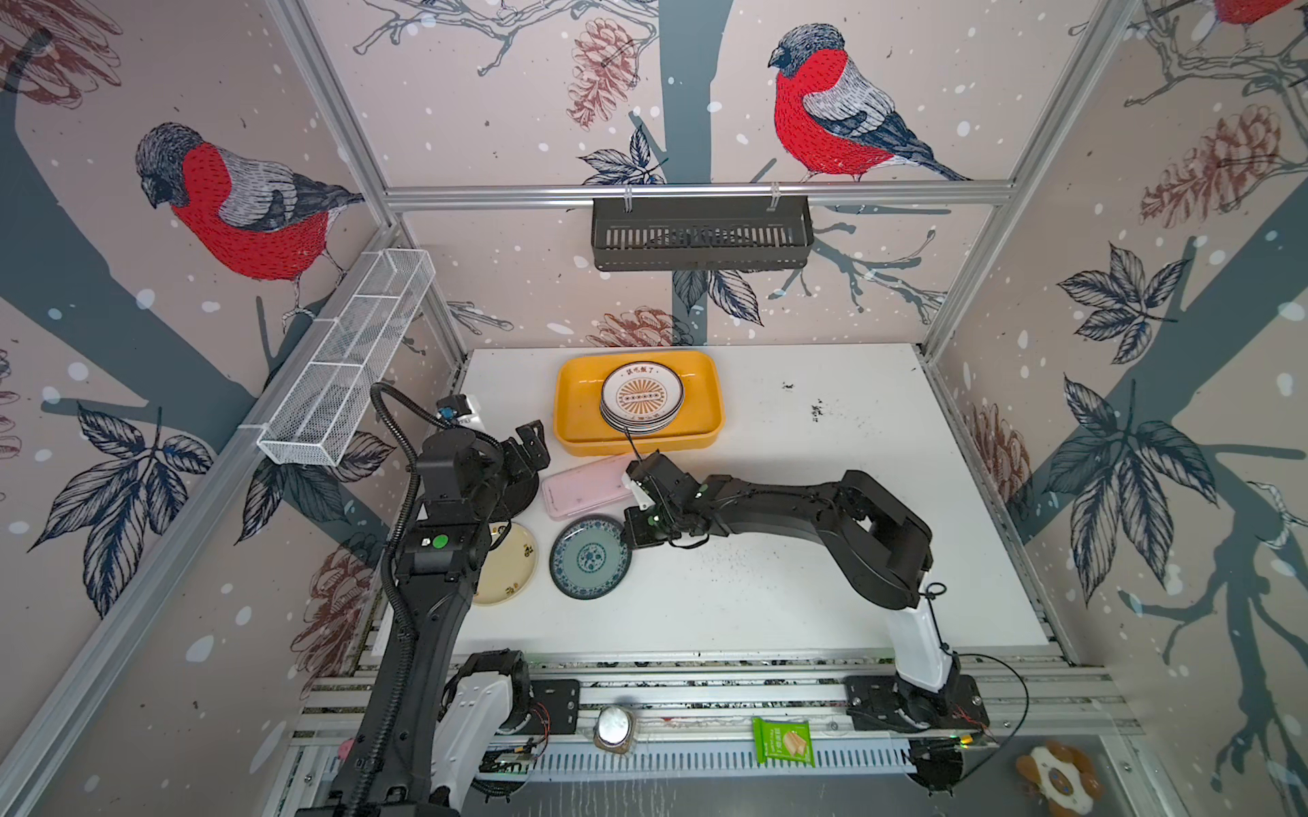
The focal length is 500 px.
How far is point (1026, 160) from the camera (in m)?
0.89
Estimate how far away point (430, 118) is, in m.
0.86
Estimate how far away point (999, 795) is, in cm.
68.2
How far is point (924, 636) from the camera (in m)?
0.57
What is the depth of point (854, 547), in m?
0.51
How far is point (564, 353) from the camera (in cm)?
123.8
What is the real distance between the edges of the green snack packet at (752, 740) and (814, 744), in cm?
8.6
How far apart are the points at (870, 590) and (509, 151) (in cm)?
91.1
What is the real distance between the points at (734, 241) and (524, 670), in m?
0.87
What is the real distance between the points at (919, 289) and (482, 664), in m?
1.13
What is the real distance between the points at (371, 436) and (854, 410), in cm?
99.7
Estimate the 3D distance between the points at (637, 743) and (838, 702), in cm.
31.0
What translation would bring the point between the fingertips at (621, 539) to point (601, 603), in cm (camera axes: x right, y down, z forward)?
-2.8, 9.1, -6.0
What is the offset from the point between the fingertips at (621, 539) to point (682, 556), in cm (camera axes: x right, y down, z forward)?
11.0, 2.9, -0.6
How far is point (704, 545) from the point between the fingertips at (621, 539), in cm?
18.2
